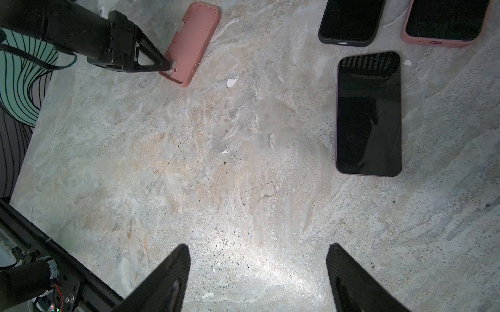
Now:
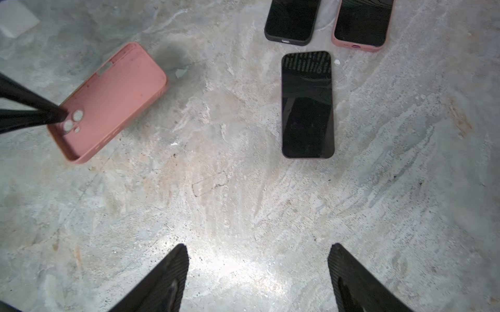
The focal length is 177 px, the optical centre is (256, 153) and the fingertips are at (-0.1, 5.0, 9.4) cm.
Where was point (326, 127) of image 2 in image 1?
[392, 140]
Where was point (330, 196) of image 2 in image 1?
[393, 220]
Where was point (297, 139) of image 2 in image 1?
[354, 153]
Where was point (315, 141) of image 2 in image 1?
[376, 156]
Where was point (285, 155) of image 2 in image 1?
[339, 169]
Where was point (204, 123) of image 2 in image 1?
[252, 133]
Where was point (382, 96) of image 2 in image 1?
[472, 103]
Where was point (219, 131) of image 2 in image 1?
[268, 141]
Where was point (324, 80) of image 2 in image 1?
[391, 84]
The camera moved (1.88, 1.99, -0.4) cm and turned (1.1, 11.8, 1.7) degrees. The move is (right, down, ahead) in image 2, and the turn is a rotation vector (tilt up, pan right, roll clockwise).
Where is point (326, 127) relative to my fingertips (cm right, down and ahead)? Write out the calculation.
Same point in image 1: (392, 140)
Lens distortion: small
Corrected for the turn = (392, 140) rotated by (-1.1, -11.8, -1.7) degrees = (341, 142)
Shift in x = 341 - 326 = 15 px
Pixels from centre = 341 - 256 = 85 px
Depth = (focal length * move right - pixels from centre * move ahead) / shift = (177 * 1.88 - 85 * (-0.4)) / 15 = (332.76 - (-34)) / 15 = 366.76 / 15 = 24.5 cm
Right of the camera ≈ 9.7 cm
Down from the camera ≈ -3.4 cm
From the fingertips = (right, down, depth) - fingertips = (9.7, -3.4, 24.5) - (-0.1, 5.0, 9.4) = (9.8, -8.4, 15.1) cm
Would the fingertips close on that exact spot? no
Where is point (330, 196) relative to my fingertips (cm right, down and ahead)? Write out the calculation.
Same point in image 1: (393, 220)
Lens distortion: small
Corrected for the turn = (393, 220) rotated by (-1.1, -11.8, -1.7) degrees = (344, 212)
Shift in y = 212 - 196 = 16 px
Pixels from centre = 212 - 153 = 59 px
Depth = (focal length * move down - pixels from centre * move ahead) / shift = (177 * 1.99 - 59 * (-0.4)) / 16 = (352.23 - (-23.6)) / 16 = 375.83 / 16 = 23.5 cm
Right of the camera ≈ 9.7 cm
Down from the camera ≈ 5.3 cm
From the fingertips = (right, down, depth) - fingertips = (9.7, 5.3, 23.5) - (-0.1, 5.0, 9.4) = (9.8, 0.3, 14.1) cm
Would the fingertips close on that exact spot? no
